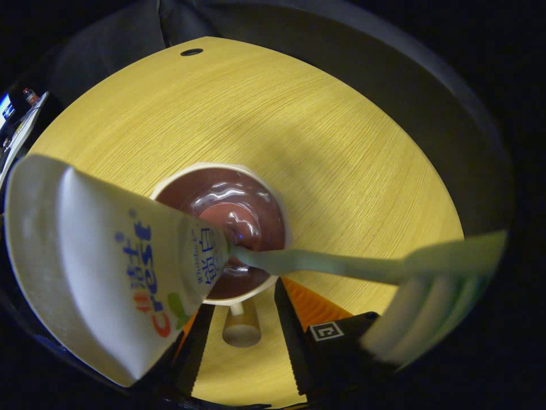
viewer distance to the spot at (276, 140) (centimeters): 20
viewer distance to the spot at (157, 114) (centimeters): 18
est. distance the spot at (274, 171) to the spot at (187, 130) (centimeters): 12
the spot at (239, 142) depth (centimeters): 19
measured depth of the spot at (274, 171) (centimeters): 19
